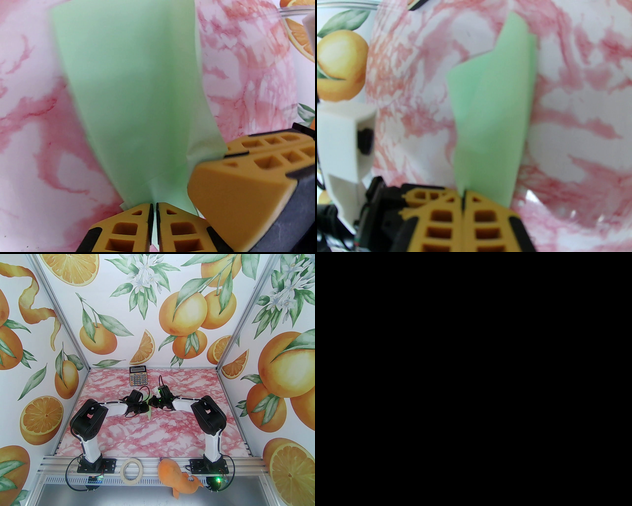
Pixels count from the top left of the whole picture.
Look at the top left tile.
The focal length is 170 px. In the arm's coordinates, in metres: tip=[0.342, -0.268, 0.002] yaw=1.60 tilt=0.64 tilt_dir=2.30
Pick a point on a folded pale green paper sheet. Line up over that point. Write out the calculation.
Folded pale green paper sheet: at (133, 98)
Going straight down, the gripper lands at: (144, 203)
Offset right in the image: about -0.007 m
Offset up in the image: about 0.060 m
Image right, in the arm's axes = (cos(yaw), sin(yaw)) = (cos(1.60), sin(1.60)) = (-0.029, 1.000)
Image up, in the arm's axes = (-sin(yaw), cos(yaw)) = (-1.000, -0.029)
Move = offset right * image right + offset up * image up = -0.007 * (-0.029, 1.000) + 0.060 * (-1.000, -0.029) = (-0.060, -0.009) m
Goal = tip + move = (0.342, -0.268) + (-0.060, -0.009) = (0.282, -0.277) m
Distance to move = sqrt((-0.060)^2 + (-0.009)^2) = 0.061 m
Lined up to begin with (within 0.02 m)? 0.061 >= 0.02, so no
